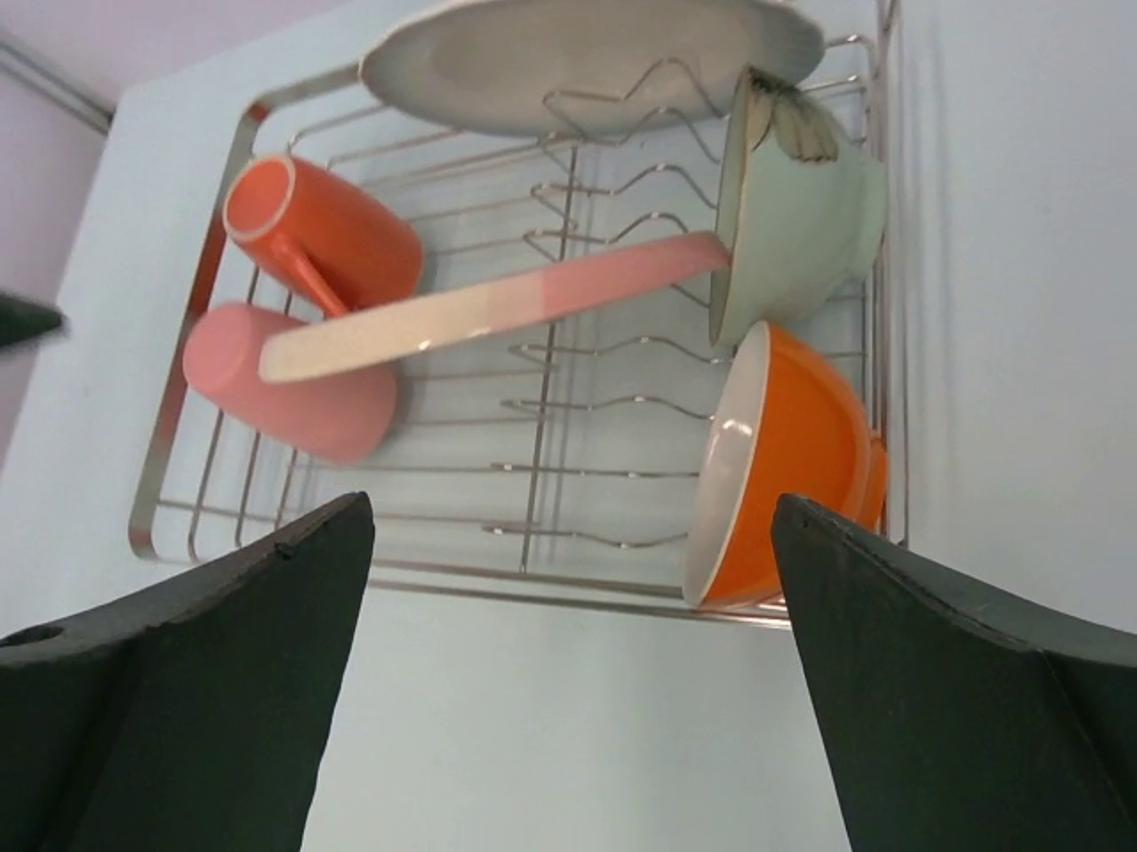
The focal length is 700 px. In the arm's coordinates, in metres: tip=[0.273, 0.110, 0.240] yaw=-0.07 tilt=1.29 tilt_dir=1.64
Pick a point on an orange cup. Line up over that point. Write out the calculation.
Orange cup: pixel (791, 433)
Going straight down, the gripper lands at: (780, 611)
Offset right in the image ≈ 0.033 m
Offset up in the image ≈ 0.045 m
Image right, in the arm's axes = (cos(yaw), sin(yaw)) = (cos(-0.07), sin(-0.07)) = (0.998, -0.070)
Image up, in the arm's axes = (-sin(yaw), cos(yaw)) = (0.070, 0.998)
Move = offset right × image right + offset up × image up = 0.033 × (0.998, -0.070) + 0.045 × (0.070, 0.998) = (0.036, 0.043) m
New position = tip + move = (0.273, 0.110) + (0.036, 0.043) = (0.309, 0.153) m
Distance to move = √(0.036² + 0.043²) = 0.056 m
Lined up already (within 0.02 m)? 0.056 ≥ 0.02, so no
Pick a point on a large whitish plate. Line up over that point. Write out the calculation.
Large whitish plate: pixel (475, 63)
Going straight down, the gripper lands at: (780, 611)
Offset right in the image ≈ -0.079 m
Offset up in the image ≈ 0.230 m
Image right, in the arm's axes = (cos(yaw), sin(yaw)) = (cos(-0.07), sin(-0.07)) = (0.998, -0.070)
Image up, in the arm's axes = (-sin(yaw), cos(yaw)) = (0.070, 0.998)
Move = offset right × image right + offset up × image up = -0.079 × (0.998, -0.070) + 0.230 × (0.070, 0.998) = (-0.063, 0.235) m
New position = tip + move = (0.273, 0.110) + (-0.063, 0.235) = (0.210, 0.345) m
Distance to move = √((-0.063)² + 0.235²) = 0.243 m
Lined up already (within 0.02 m)? 0.243 ≥ 0.02, so no
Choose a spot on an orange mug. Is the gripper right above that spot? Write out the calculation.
Orange mug: pixel (310, 226)
Going straight down, the gripper lands at: (780, 611)
Offset right in the image ≈ -0.210 m
Offset up in the image ≈ 0.206 m
Image right, in the arm's axes = (cos(yaw), sin(yaw)) = (cos(-0.07), sin(-0.07)) = (0.998, -0.070)
Image up, in the arm's axes = (-sin(yaw), cos(yaw)) = (0.070, 0.998)
Move = offset right × image right + offset up × image up = -0.210 × (0.998, -0.070) + 0.206 × (0.070, 0.998) = (-0.195, 0.220) m
New position = tip + move = (0.273, 0.110) + (-0.195, 0.220) = (0.078, 0.330) m
Distance to move = √((-0.195)² + 0.220²) = 0.294 m
Lined up (within 0.02 m)? 0.294 ≥ 0.02, so no
